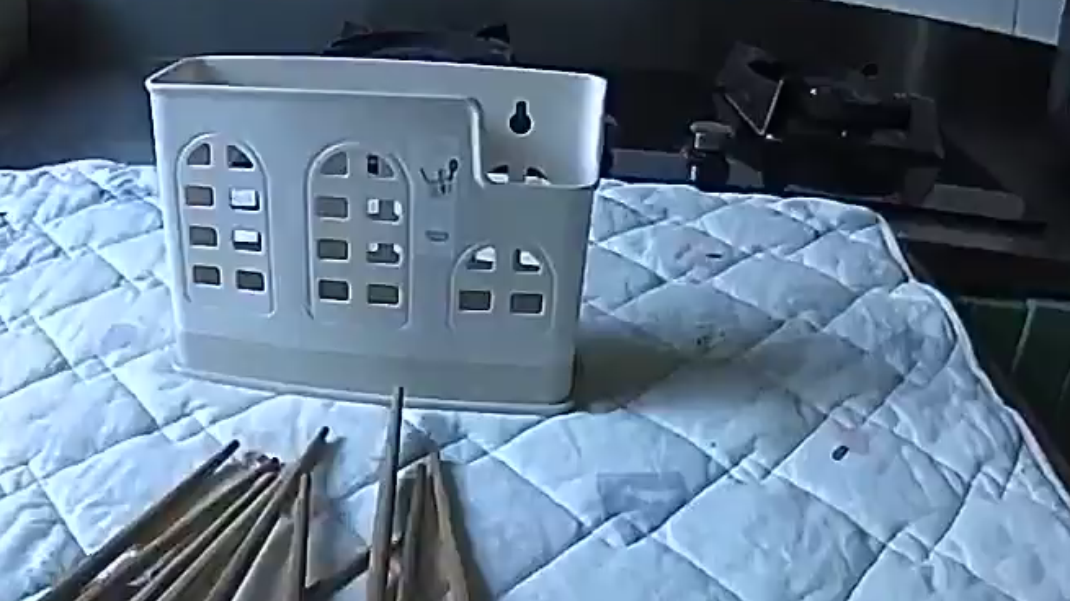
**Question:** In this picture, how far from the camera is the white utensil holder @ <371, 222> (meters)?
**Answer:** About 0.416 m.

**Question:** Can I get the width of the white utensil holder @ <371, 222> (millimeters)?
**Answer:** Close to 186 mm.

